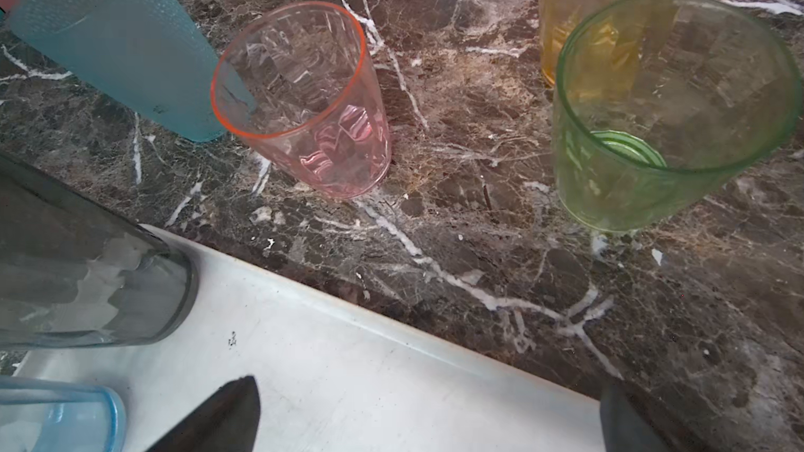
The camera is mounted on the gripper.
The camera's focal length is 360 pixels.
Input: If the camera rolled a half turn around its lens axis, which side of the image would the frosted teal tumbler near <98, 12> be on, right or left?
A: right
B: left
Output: A
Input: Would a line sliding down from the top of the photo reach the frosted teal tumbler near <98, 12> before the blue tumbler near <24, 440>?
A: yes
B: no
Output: A
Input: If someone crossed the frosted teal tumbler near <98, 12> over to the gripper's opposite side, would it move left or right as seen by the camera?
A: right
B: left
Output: A
